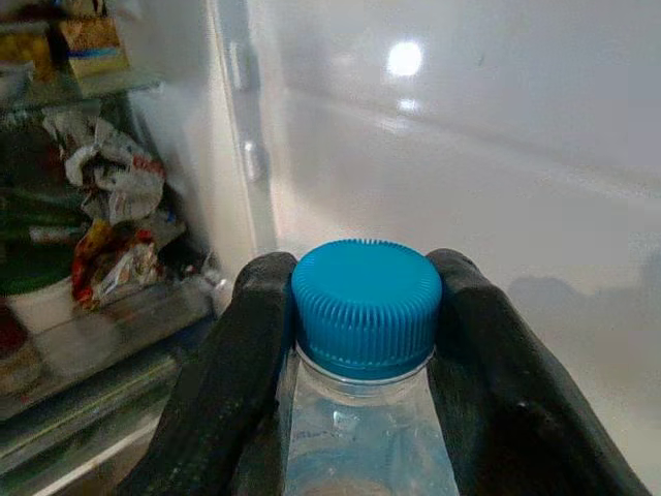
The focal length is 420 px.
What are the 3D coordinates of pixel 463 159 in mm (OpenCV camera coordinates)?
(61, -39, 193)

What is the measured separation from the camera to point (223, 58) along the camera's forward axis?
32.1 cm

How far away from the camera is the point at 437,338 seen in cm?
8.1

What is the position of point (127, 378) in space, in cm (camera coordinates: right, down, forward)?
(-28.8, 19.2, 59.6)

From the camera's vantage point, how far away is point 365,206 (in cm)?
27.4

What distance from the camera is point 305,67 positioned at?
27.3 cm

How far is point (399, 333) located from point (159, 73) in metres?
0.512

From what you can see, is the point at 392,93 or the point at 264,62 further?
the point at 264,62

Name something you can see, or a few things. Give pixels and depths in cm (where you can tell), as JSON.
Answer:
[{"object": "clear water bottle", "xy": [367, 434]}, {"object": "ribbed blue cap", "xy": [367, 306], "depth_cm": 7.2}]

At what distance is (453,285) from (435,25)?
0.145m

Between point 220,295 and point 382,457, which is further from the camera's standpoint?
point 220,295

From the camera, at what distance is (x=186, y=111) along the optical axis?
1.553 feet

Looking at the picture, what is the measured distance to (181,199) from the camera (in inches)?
23.06

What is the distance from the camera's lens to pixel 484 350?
0.064 metres

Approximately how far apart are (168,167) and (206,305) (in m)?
0.222

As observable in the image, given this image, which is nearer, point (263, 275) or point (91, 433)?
point (263, 275)

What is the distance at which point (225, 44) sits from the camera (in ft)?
1.038

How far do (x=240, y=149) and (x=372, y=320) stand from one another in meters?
0.324
